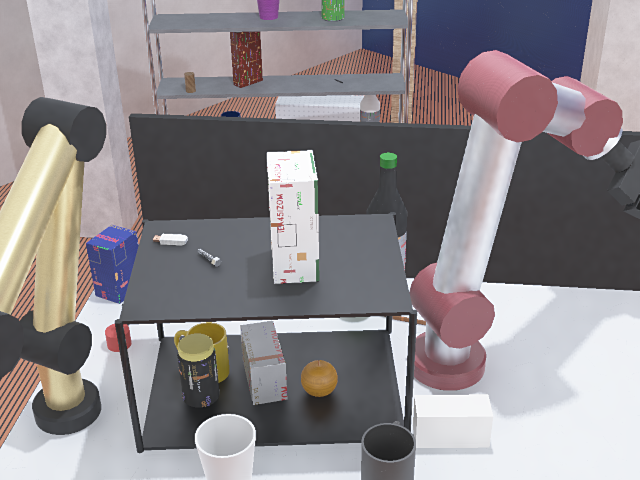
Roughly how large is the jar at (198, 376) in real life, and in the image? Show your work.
Actual size ≈ 12.3 cm
Edges: (194, 334), (201, 407)
Apparent size = √((201 − 194)² + (407 − 334)²) = 73 px
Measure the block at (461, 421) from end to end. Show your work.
Actual size ≈ 12.1 cm
Edges: (413, 421), (492, 421)
Apparent size = 492 − 413 = 79 px
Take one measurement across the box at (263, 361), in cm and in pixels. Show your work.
Actual size ≈ 6.5 cm
Edges: (244, 365), (283, 359)
Apparent size = √((283 − 244)² + (365 − 359)²) = 39 px
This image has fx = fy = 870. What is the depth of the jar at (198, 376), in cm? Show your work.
Depth = focal length × actual size / apparent size = 870 × 12.3 / 73 = 146.6 cm
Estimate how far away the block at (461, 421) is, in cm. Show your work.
Depth = focal length × actual size / apparent size = 870 × 12.1 / 79 = 133.3 cm
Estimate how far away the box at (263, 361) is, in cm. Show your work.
Depth = focal length × actual size / apparent size = 870 × 6.5 / 39 = 145.0 cm
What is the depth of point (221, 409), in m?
1.433
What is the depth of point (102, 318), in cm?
166.0
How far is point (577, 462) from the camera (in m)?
1.331
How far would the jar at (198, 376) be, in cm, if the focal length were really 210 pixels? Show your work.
Depth = focal length × actual size / apparent size = 210 × 12.3 / 73 = 35.4 cm
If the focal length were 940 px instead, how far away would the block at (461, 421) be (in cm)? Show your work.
Depth = focal length × actual size / apparent size = 940 × 12.1 / 79 = 144.0 cm
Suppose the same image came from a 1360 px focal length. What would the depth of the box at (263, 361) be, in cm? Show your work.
Depth = focal length × actual size / apparent size = 1360 × 6.5 / 39 = 226.7 cm
